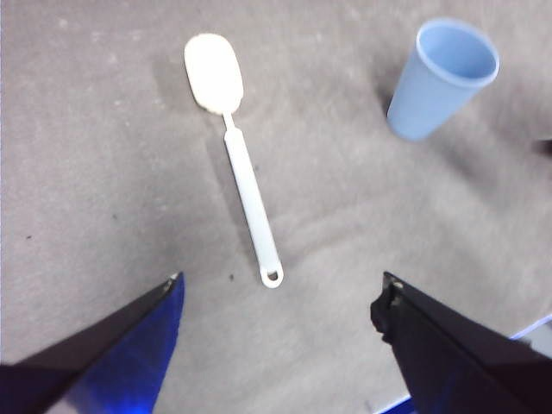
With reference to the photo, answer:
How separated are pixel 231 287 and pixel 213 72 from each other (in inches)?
8.58

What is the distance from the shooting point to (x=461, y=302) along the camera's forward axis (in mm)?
380

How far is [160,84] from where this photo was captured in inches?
17.57

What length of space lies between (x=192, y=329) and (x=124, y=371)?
255 millimetres

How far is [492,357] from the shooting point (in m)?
0.080

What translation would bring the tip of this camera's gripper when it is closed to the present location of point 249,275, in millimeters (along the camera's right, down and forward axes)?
(-31, 36, 230)

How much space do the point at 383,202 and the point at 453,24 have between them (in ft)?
0.623

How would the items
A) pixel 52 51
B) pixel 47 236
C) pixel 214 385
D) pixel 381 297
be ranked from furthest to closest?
pixel 52 51 > pixel 47 236 > pixel 214 385 > pixel 381 297

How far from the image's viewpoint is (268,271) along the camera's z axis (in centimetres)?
36.4

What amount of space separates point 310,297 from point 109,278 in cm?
17.8

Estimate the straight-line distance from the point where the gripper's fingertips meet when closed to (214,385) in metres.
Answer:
0.227

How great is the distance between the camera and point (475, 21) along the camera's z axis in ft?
1.896

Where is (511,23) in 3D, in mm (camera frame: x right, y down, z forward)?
(344, -276, 588)

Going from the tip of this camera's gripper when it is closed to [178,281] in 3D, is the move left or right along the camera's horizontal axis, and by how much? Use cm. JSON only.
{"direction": "left", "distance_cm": 3.3}

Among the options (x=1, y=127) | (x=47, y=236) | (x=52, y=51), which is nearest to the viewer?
(x=47, y=236)

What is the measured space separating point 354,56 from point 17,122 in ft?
1.292

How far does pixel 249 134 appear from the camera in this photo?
43.4 centimetres

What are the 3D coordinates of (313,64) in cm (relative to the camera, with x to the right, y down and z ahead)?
(3.9, -18.1, 49.4)

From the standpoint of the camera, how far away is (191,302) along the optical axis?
0.345 meters

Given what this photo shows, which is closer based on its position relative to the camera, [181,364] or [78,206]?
[181,364]

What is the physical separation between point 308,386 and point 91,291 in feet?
0.659

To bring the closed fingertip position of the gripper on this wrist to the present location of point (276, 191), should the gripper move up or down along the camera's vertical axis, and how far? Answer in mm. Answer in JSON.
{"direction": "up", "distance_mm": 44}

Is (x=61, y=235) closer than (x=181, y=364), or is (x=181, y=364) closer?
(x=181, y=364)

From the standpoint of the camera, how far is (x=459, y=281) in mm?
389

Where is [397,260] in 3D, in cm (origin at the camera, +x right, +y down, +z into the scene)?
(11.4, 5.2, 39.0)

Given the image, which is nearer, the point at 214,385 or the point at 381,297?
the point at 381,297

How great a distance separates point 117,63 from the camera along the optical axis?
0.451 metres
